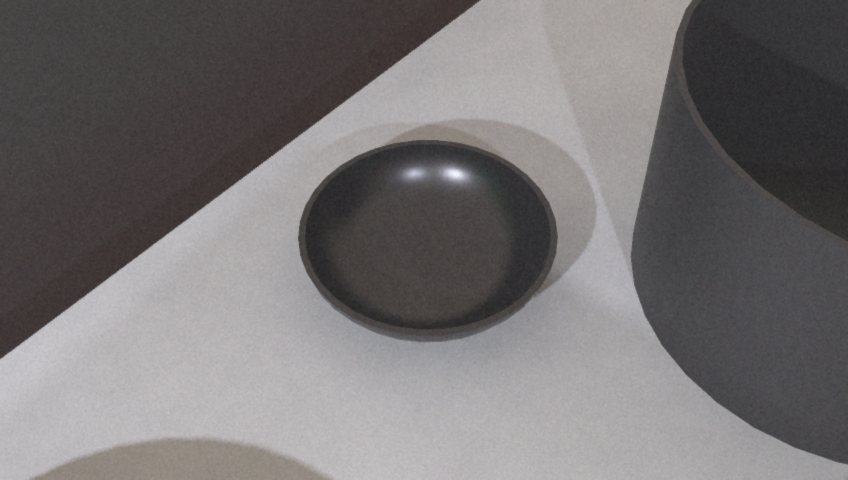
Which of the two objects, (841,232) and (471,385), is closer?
(471,385)

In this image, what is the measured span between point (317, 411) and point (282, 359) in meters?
0.031

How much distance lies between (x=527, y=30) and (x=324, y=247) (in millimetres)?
210

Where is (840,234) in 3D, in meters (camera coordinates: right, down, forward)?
(0.197, -0.003, 0.438)

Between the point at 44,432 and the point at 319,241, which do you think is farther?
the point at 319,241

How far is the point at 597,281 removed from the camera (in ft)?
1.395

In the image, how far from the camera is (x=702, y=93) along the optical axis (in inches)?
17.14

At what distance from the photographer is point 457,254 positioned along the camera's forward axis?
430mm

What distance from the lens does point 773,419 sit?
14.38 inches

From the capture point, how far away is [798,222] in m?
0.295

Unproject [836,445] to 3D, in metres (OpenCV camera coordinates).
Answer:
(0.160, 0.080, 0.358)

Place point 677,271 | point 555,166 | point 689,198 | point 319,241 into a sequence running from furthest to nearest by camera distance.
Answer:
point 555,166
point 319,241
point 677,271
point 689,198

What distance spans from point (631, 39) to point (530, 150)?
0.114m

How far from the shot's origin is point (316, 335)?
406 mm

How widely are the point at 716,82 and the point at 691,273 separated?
12.3 centimetres

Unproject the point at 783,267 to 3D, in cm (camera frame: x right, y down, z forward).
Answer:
(12.1, 0.9, 31.1)

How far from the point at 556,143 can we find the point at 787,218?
19.8 centimetres

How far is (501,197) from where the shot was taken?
43.9 cm

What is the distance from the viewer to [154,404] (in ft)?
1.257

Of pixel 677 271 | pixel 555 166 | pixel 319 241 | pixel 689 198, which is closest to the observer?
pixel 689 198

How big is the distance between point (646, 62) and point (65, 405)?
0.355m

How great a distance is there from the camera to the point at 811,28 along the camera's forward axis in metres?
0.435
